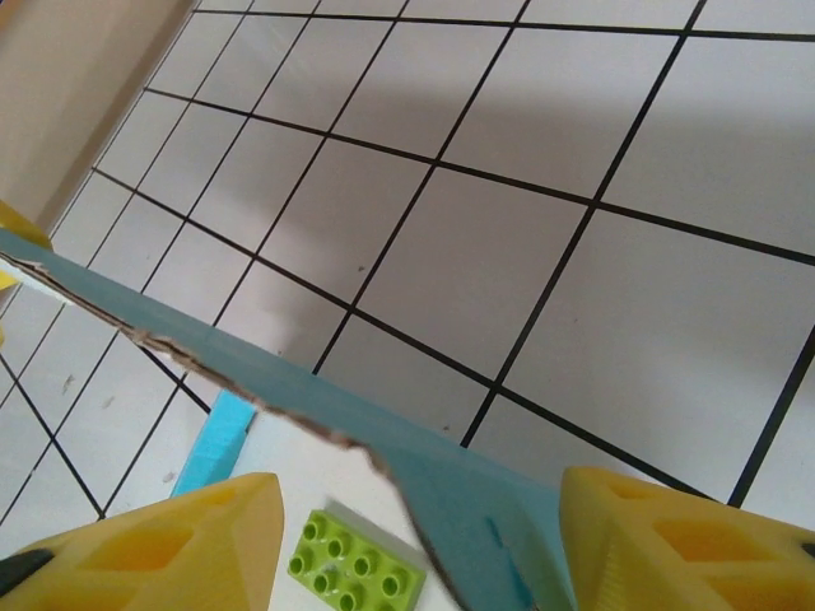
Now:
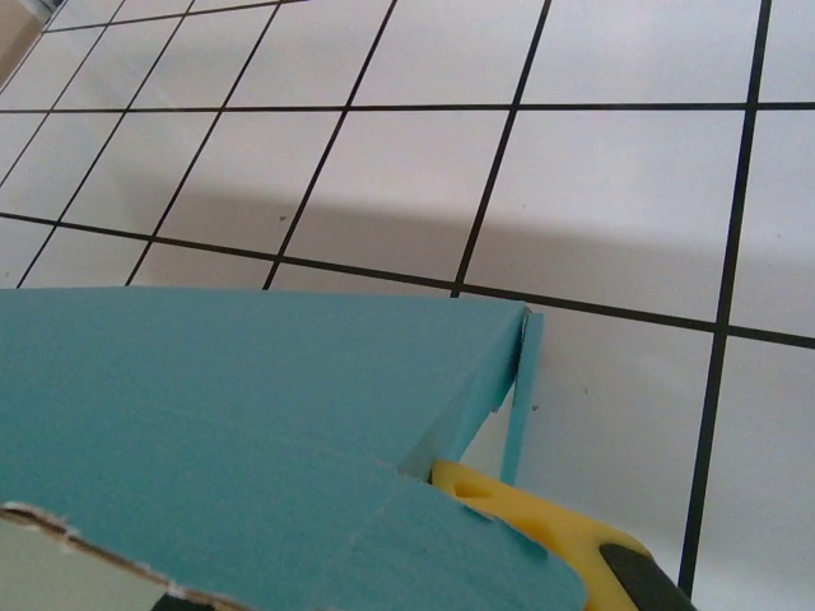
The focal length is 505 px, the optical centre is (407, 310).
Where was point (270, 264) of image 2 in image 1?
[344, 312]
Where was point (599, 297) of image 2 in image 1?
[618, 439]
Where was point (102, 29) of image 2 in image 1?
[241, 18]
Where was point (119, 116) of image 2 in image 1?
[243, 120]
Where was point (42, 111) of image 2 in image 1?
[185, 98]
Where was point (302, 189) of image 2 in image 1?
[381, 242]
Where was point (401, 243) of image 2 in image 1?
[456, 327]
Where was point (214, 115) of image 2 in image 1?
[320, 139]
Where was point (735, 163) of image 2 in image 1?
[801, 335]
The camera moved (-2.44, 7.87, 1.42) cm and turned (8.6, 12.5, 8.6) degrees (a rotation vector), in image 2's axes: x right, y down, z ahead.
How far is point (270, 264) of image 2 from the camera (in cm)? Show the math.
In image 1: (344, 312)
Lens distortion: small
Without the rotation = (344, 312) rotated by (-8.6, -12.5, -8.6) degrees = (233, 409)
Disparity in y = 409 − 264 = 145 px
Pixels from centre = 409 − 310 = 99 px
Depth = (focal length × move down − pixels from centre × move ahead) / disparity = (505 × 7.87 − 99 × 1.42) / 145 = (3974.35 − 140.58) / 145 = 3833.77 / 145 = 26.4 cm
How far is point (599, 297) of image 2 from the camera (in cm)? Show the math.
In image 1: (618, 439)
Lens distortion: small
Without the rotation = (618, 439) rotated by (-8.6, -12.5, -8.6) degrees = (526, 487)
Disparity in y = 487 − 297 = 190 px
Pixels from centre = 487 − 310 = 177 px
Depth = (focal length × move down − pixels from centre × move ahead) / disparity = (505 × 7.87 − 177 × 1.42) / 190 = (3974.35 − 251.34) / 190 = 3723.01 / 190 = 19.6 cm
